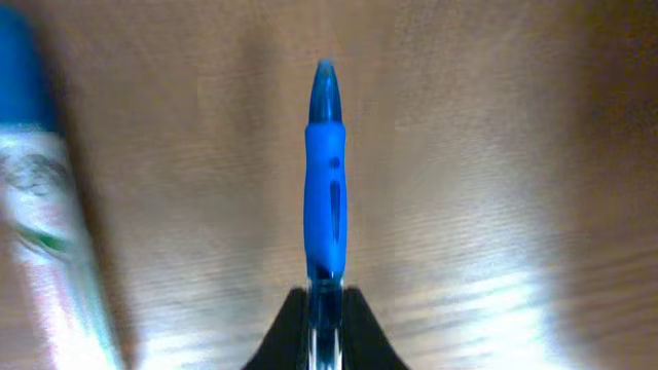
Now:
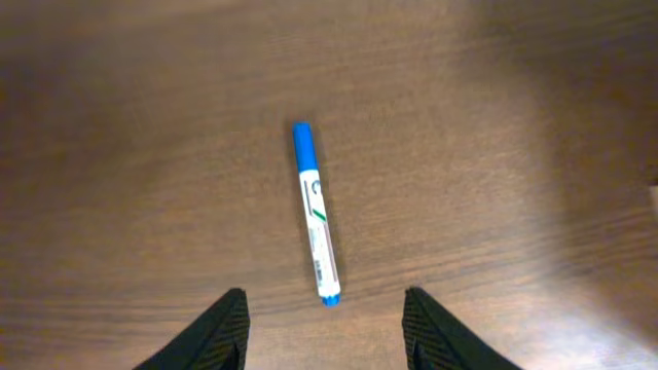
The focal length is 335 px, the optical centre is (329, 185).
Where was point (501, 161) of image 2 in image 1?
[476, 121]
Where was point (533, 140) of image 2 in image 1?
[550, 76]
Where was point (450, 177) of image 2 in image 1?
[365, 151]
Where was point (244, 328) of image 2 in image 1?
on the gripper
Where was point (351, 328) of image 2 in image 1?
out of view
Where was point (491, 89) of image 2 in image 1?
out of view
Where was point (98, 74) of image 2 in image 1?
out of view
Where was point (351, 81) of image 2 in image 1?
out of view
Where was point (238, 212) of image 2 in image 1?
out of view
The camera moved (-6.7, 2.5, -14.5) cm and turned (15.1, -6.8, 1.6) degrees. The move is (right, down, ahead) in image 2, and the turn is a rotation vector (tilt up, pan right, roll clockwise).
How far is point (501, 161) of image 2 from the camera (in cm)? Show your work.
Same point in image 1: (476, 121)
Lens distortion: small
With the camera's turn undone = (476, 121) rotated by (-15.1, 6.8, -1.6) degrees = (523, 204)
Shift in y = 204 - 161 = 43 px
Pixels from centre = 204 - 185 = 19 px
Depth = (focal length × move down - pixels from centre × move ahead) / shift = (335 × 2.5 - 19 × (-14.5)) / 43 = (837.5 - (-275.5)) / 43 = 1113 / 43 = 25.9 cm
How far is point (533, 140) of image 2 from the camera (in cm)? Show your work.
Same point in image 1: (550, 76)
Lens distortion: small
With the camera's turn undone = (550, 76) rotated by (-15.1, 6.8, -1.6) degrees = (596, 156)
Shift in x = 596 - 533 = 63 px
Pixels from centre = 596 - 329 = 267 px
Depth = (focal length × move right - pixels from centre × move ahead) / shift = (335 × (-6.7) - 267 × (-14.5)) / 63 = (-2244.5 - (-3871.5)) / 63 = 1627 / 63 = 25.8 cm
